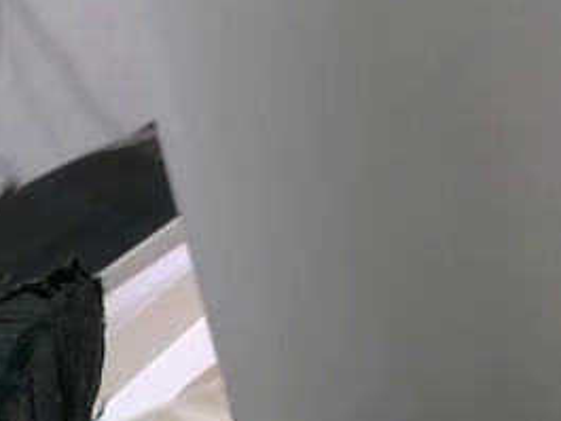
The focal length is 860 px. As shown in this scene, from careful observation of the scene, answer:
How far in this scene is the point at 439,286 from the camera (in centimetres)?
6.1

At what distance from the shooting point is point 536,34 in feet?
0.19

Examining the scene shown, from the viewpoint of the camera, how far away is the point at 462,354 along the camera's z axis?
0.204 feet

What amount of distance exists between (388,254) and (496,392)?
13 mm

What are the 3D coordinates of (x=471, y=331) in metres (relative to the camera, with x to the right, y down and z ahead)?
(0.014, 0.009, 0.062)

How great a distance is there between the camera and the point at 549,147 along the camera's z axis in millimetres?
59

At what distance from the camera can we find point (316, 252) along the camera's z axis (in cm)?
6.2

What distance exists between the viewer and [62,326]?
0.09 meters

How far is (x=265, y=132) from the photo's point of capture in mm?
60

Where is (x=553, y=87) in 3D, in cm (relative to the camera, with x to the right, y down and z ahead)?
(1.8, -0.8, 5.8)

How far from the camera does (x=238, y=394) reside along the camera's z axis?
2.78 inches

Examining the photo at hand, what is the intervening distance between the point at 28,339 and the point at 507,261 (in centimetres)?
4.5

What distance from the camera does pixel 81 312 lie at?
9.6cm

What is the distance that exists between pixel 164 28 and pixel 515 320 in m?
0.03

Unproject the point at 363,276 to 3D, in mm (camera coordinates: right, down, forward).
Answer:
(6, 5, 61)
